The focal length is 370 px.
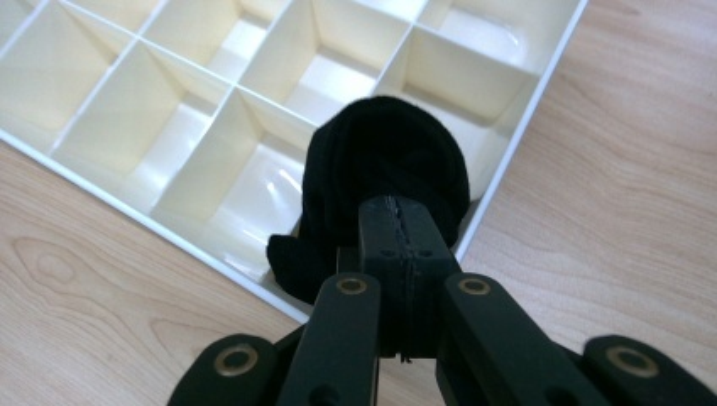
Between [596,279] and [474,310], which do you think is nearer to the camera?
[474,310]

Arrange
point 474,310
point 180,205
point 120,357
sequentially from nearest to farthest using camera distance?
1. point 474,310
2. point 180,205
3. point 120,357

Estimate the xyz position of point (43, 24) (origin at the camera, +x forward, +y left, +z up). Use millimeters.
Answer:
(186, 160, 91)

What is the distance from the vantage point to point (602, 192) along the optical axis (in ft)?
0.619

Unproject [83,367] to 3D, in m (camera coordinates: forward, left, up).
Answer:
(0.188, 0.141, -0.085)

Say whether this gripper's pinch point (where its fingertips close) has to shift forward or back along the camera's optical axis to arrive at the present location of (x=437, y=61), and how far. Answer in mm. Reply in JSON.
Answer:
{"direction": "forward", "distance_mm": 65}

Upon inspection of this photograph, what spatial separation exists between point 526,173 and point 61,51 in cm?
26.0

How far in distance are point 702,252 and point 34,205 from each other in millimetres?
357

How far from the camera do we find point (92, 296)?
0.644 ft

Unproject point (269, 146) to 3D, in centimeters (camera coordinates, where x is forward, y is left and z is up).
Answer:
(20.6, 4.9, 3.2)

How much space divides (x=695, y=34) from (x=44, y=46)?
0.354 metres

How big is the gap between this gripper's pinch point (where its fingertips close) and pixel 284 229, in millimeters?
96

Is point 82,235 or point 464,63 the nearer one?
point 464,63

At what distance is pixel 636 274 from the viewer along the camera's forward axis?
17.8 centimetres

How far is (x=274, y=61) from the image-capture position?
183 mm

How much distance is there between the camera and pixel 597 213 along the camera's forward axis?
0.186m

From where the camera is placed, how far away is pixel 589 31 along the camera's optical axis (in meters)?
0.211

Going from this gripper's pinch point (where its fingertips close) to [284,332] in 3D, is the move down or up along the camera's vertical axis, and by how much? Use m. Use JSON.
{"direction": "down", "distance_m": 0.059}

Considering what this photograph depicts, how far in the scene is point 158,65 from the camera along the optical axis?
0.189m

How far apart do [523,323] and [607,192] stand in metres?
0.167

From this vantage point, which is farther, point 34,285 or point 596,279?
point 34,285

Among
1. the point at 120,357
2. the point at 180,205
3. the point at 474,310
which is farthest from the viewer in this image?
the point at 120,357

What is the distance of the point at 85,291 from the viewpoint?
7.76 inches

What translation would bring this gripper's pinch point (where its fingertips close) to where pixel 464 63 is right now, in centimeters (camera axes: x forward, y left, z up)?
(5.6, -4.0, 7.1)

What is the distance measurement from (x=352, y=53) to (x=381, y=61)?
0.019 m

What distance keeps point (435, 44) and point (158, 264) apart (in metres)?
0.180

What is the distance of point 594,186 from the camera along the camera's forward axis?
0.190 metres
